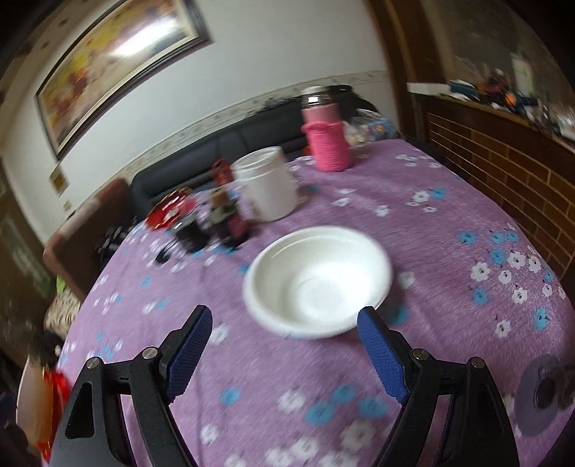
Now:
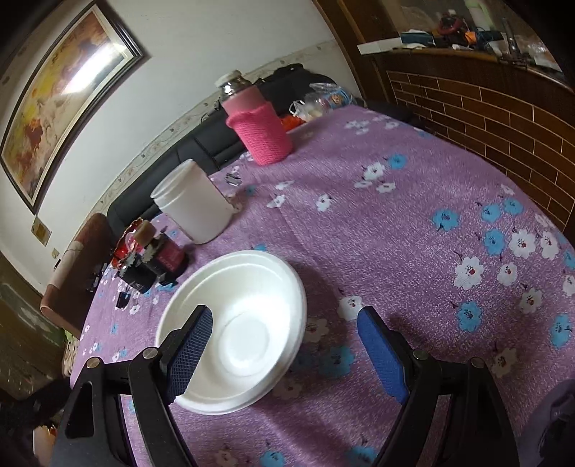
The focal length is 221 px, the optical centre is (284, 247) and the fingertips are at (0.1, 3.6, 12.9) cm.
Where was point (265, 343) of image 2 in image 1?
[338, 303]
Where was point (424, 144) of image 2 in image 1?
[458, 185]
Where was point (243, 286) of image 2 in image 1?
[327, 254]
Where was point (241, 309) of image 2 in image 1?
[321, 272]
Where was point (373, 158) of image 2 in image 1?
[421, 187]
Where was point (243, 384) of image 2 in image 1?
[313, 325]
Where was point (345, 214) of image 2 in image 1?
[400, 221]
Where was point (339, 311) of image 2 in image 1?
[397, 281]
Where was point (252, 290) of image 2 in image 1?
[335, 258]
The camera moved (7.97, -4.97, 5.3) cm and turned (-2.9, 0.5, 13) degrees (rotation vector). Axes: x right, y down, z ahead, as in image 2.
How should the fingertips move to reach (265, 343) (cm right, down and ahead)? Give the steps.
Match in image 1: (338, 303)
Lens distortion: too large to triangulate
Estimated depth ≈ 16.3 cm
Right of the camera ≈ -1.5 cm
Down from the camera ≈ 7.6 cm
From the fingertips = (right, down, depth) − fingertips = (-1.5, 7.6, 16.3) − (0.1, 3.6, 12.9) = (-1.6, 4.0, 3.4) cm
Between the fingers? no
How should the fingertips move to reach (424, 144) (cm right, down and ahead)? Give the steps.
Match in image 1: (458, 185)
Lens distortion: too large to triangulate
Estimated depth ≈ 21.1 cm
Right of the camera ≈ 17.4 cm
Down from the camera ≈ -12.8 cm
From the fingertips = (right, down, depth) − fingertips = (17.4, -12.8, 21.1) − (0.1, 3.6, 12.9) = (17.3, -16.4, 8.2) cm
Between the fingers? no
